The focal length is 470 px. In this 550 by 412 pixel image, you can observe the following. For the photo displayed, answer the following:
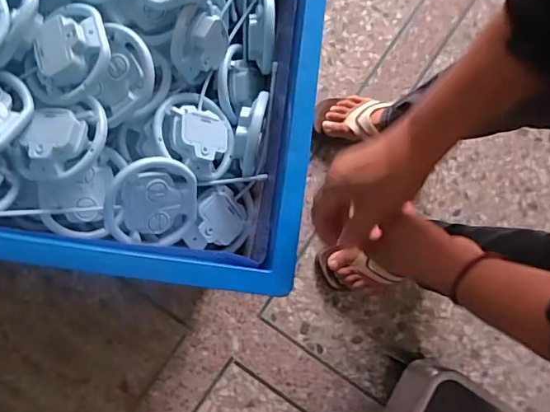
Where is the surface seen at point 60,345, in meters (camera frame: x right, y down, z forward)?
(-0.382, 0.249, 0.801)

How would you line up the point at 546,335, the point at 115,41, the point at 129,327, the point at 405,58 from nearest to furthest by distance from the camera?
the point at 546,335 → the point at 115,41 → the point at 129,327 → the point at 405,58

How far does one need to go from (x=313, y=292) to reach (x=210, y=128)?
20.34 inches

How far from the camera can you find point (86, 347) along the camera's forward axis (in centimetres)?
81.1

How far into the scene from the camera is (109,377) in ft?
2.717

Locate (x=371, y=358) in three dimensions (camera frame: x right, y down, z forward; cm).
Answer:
(18.4, 30.1, 97.9)

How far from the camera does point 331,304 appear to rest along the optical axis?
0.960m

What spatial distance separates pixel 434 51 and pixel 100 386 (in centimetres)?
98.7

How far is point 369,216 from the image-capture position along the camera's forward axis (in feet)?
1.372

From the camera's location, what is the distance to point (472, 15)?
113.0cm

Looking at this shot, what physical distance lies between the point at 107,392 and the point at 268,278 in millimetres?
553

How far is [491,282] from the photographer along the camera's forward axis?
367 millimetres

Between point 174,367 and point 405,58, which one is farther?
point 405,58

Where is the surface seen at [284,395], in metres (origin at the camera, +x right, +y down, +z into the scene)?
(0.012, 0.360, 0.919)

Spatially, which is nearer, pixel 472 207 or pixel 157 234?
pixel 157 234

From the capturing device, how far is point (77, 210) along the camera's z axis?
470 mm

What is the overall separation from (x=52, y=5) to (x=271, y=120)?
28.4cm

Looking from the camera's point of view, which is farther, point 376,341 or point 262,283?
point 376,341

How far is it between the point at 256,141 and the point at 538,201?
831mm

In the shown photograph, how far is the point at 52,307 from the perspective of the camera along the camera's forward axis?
80.4cm

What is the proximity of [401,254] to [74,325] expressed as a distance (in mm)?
628

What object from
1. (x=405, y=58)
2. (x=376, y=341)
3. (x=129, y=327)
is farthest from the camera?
(x=405, y=58)

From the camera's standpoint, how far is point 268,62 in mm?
589
